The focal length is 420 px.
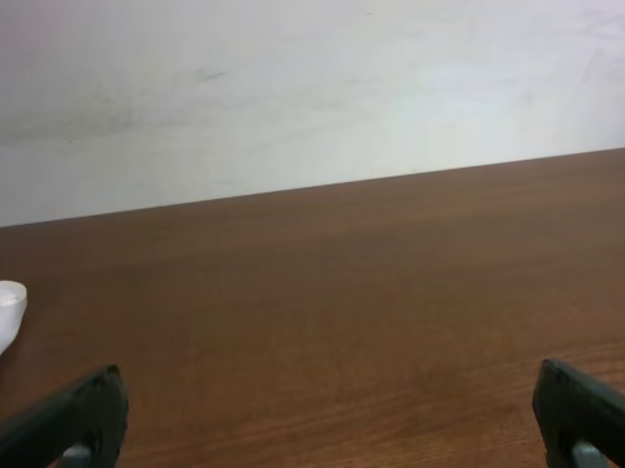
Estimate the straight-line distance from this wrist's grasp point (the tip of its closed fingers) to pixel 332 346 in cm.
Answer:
25.7

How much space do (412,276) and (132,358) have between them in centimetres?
26.3

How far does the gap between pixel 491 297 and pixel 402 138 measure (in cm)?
31.0

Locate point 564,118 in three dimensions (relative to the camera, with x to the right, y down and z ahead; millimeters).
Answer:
(389, -178, 629)

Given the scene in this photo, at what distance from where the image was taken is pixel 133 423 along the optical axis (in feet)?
0.981

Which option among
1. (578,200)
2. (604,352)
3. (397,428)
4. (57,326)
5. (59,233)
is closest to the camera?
(397,428)

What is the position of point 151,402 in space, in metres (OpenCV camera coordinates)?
(-0.117, 0.123, 0.313)

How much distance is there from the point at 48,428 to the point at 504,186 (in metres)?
0.603

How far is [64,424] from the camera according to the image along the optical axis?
0.076m

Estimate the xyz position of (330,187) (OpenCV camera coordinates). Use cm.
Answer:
(2.7, -6.8, 62.6)

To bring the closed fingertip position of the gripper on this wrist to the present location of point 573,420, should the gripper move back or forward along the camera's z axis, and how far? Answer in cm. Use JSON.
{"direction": "back", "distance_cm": 1.7}

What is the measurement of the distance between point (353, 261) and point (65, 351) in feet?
0.909

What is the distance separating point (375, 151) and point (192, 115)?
26.0cm

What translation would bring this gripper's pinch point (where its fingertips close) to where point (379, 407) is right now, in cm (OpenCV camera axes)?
(4.3, 8.6, 19.4)

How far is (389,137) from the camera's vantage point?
613mm

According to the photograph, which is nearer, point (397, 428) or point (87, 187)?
point (397, 428)

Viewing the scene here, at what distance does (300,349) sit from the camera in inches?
13.61

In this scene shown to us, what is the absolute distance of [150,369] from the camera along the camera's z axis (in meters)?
0.343

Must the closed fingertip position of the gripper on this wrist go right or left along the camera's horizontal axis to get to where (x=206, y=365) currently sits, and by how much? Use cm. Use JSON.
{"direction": "left", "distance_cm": 8.8}

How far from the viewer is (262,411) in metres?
0.296

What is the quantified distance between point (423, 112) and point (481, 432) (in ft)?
1.495

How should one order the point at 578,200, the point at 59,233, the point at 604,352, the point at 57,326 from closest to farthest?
1. the point at 604,352
2. the point at 57,326
3. the point at 578,200
4. the point at 59,233

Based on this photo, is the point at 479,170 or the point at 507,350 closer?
the point at 507,350

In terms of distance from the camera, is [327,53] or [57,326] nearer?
[57,326]

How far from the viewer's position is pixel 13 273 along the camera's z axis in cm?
49.6

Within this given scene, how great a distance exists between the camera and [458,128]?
24.29 inches

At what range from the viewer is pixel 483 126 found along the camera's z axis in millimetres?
620
